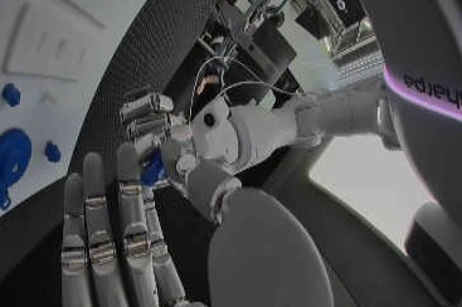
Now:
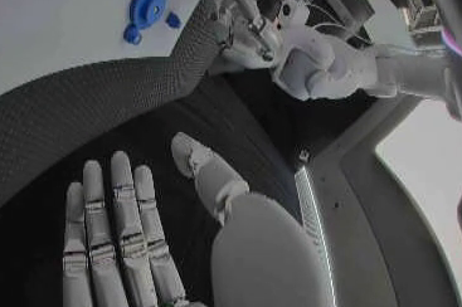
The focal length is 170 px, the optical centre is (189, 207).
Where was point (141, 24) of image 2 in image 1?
[3, 186]
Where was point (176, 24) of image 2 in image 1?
[57, 157]
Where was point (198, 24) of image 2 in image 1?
[96, 128]
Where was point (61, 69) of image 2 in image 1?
out of view
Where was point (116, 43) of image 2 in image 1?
out of view
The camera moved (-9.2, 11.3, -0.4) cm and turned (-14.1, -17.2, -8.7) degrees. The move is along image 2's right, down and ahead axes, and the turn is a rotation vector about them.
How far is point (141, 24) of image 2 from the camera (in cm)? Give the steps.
Same point in image 1: (3, 186)
Lens distortion: too large to triangulate
Depth by eye ≈ 17.2 cm
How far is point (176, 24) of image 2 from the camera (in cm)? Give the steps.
Same point in image 1: (57, 157)
Lens distortion: too large to triangulate
Depth by eye ≈ 21.8 cm
